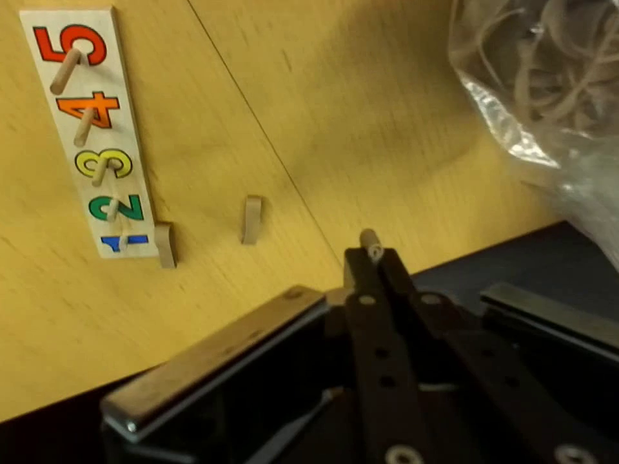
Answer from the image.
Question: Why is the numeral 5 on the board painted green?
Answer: It is red, not green.

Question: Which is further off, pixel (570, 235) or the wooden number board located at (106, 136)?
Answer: Pixel (570, 235).

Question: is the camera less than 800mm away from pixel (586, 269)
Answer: Yes.

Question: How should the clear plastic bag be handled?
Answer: Grasp it gently and keep its opening upright so that the contents do not spill.

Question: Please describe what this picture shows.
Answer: A dark mechanical gripper is positioned over a light wooden surface holding a pegged board numbered 1 to 5, small wooden pieces, and a clear plastic bag of tan bands.

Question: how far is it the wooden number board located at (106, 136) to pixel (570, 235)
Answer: 443mm.

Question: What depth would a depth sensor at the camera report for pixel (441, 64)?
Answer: 344mm.

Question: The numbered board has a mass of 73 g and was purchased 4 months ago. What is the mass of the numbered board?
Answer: 73 g

